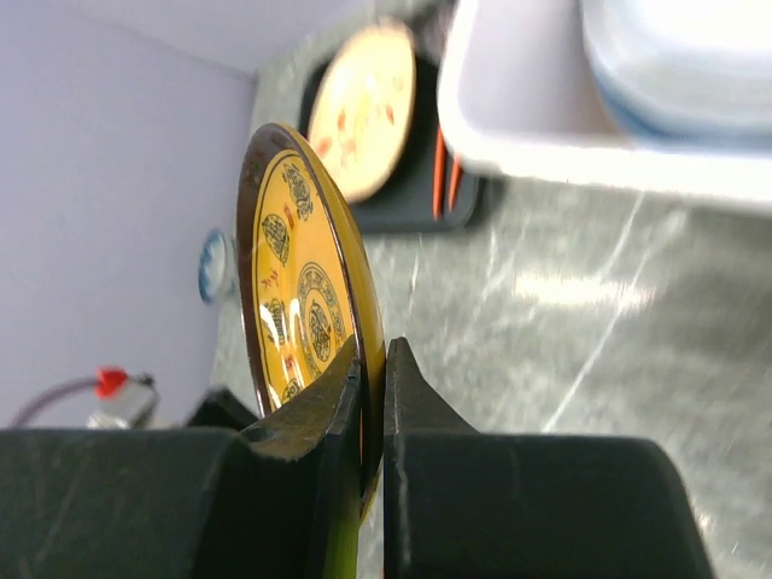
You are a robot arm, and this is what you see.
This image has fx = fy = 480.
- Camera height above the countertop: 317 mm.
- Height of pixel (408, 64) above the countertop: 24 mm.
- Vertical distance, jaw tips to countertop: 223 mm.
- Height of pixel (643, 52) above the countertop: 119 mm.
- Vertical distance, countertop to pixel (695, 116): 119 mm.
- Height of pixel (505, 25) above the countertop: 149 mm.
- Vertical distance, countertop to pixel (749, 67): 120 mm.
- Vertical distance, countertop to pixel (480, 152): 169 mm.
